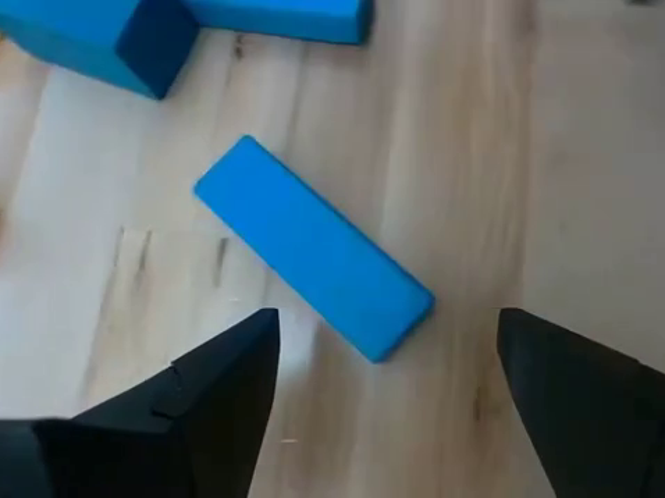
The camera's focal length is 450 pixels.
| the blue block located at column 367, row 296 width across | 2.4 cm |
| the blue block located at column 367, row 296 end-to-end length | 7.6 cm |
